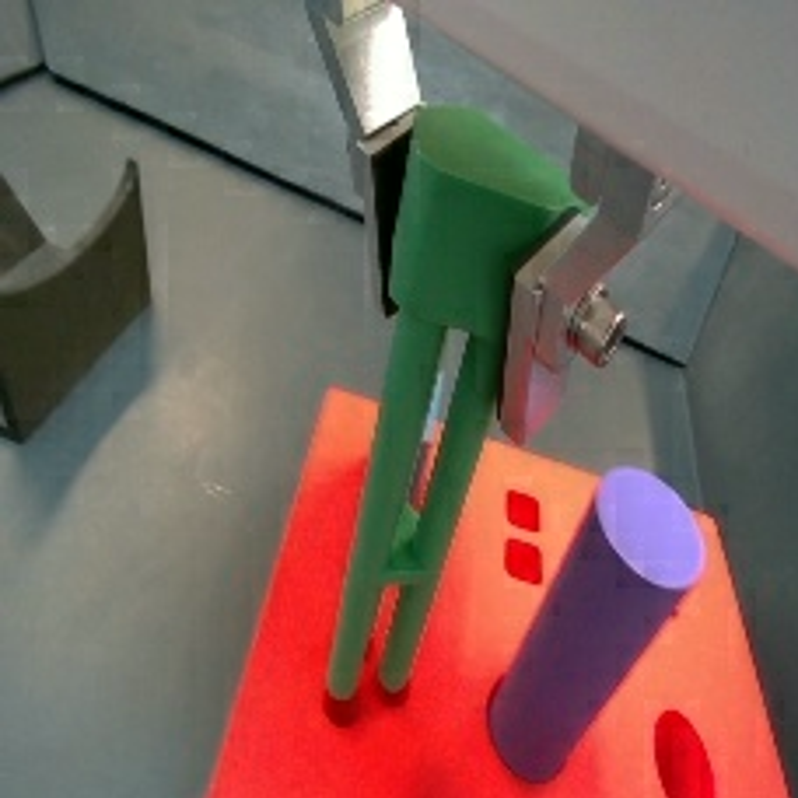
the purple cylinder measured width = 3.1 cm
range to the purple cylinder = 14.6 cm
